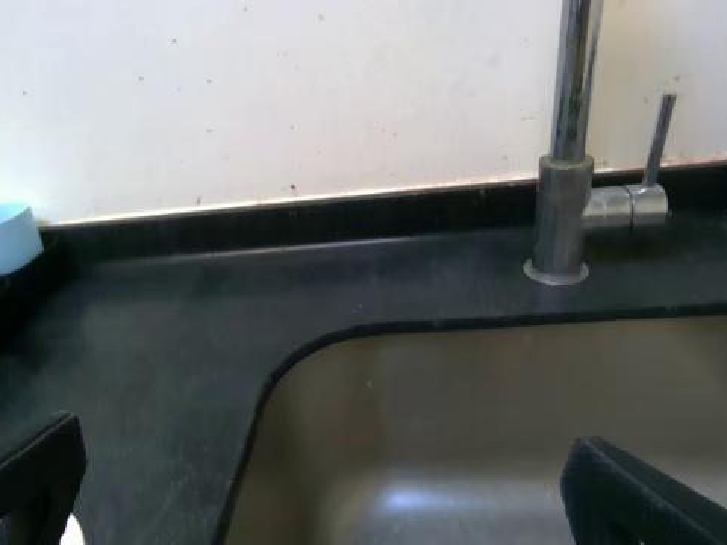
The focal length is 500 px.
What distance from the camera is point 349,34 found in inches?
16.79

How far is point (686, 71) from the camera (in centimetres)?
44.8

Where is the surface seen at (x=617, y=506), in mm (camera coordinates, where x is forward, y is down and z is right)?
(84, 38, 41)

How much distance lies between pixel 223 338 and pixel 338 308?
0.10 m

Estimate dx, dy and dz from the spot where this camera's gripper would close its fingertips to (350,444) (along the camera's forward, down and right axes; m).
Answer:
(0.311, 0.106, -0.003)

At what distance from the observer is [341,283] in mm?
444

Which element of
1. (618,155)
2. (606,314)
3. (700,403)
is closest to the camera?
(606,314)

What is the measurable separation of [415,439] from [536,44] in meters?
0.35

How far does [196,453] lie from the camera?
0.29 metres

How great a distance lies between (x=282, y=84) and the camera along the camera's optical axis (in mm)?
445

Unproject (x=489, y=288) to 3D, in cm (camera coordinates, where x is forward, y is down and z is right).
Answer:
(41.5, 1.3, 10.2)

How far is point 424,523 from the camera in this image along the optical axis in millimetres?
418

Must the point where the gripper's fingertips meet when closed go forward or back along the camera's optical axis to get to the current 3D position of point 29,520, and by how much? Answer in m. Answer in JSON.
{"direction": "back", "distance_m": 0.020}

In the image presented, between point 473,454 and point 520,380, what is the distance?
8.5 cm

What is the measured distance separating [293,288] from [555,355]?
0.729 feet

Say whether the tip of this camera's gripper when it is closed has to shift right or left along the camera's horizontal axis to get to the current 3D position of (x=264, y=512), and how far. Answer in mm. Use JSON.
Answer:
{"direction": "left", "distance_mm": 54}

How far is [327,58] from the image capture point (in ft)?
1.43

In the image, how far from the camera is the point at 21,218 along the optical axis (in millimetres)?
453

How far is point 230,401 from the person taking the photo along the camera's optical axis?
1.075 ft

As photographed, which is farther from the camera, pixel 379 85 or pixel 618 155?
pixel 618 155

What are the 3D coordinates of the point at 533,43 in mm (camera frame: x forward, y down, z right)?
(430, -193, 143)

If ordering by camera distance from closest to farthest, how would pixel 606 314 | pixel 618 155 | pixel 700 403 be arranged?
1. pixel 606 314
2. pixel 700 403
3. pixel 618 155

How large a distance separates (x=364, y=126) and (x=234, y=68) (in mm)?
128

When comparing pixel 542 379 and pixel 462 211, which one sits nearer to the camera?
pixel 542 379

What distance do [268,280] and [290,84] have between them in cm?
18.1

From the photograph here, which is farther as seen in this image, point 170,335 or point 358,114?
point 358,114

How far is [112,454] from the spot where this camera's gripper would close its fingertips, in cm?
26.0
